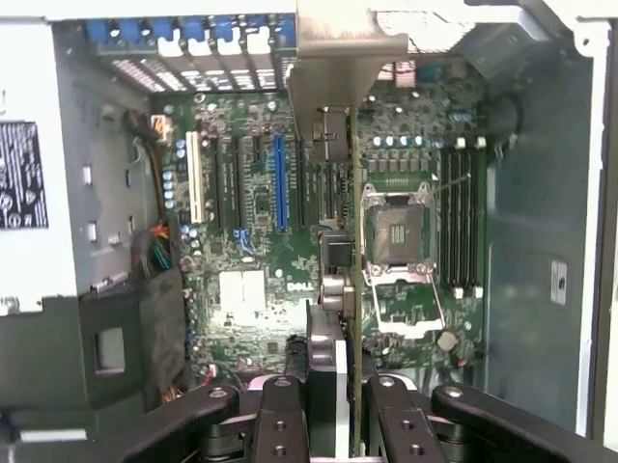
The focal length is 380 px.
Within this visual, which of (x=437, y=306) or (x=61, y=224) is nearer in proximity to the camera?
(x=61, y=224)

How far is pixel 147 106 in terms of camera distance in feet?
1.169

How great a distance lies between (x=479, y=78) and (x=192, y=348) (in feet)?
1.296

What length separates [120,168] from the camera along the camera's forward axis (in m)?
0.301

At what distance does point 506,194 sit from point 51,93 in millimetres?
361

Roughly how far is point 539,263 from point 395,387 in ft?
0.823

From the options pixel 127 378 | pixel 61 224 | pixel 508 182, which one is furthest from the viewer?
pixel 508 182

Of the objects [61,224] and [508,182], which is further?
[508,182]

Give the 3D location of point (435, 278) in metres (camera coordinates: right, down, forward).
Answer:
(0.130, 0.043, 0.387)

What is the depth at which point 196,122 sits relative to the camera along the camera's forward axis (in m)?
0.367

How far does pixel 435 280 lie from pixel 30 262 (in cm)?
34.0

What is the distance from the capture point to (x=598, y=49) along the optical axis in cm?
22.7

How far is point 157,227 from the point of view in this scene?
13.55 inches

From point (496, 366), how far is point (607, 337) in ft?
0.469

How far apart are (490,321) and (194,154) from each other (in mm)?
337

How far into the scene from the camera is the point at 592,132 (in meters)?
0.232

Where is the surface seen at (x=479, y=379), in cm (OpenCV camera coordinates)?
(18.3, 15.4, 40.4)

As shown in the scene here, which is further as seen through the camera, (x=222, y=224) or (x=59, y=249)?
(x=222, y=224)

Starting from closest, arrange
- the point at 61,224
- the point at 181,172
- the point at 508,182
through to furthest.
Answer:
the point at 61,224
the point at 508,182
the point at 181,172

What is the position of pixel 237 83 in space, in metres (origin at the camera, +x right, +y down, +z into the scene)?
(-0.064, -0.137, 0.340)

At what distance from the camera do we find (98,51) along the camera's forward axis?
0.257m

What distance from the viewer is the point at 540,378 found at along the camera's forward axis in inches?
11.70

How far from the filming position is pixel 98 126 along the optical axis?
270 millimetres
